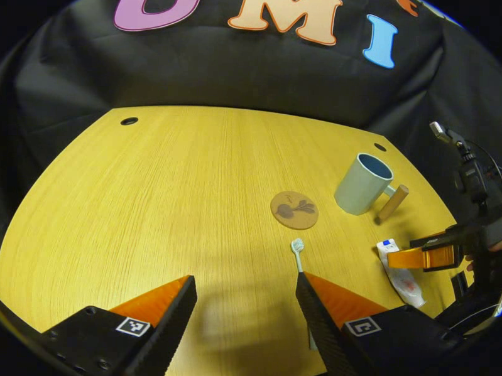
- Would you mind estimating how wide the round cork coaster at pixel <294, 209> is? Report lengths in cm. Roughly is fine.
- 8 cm
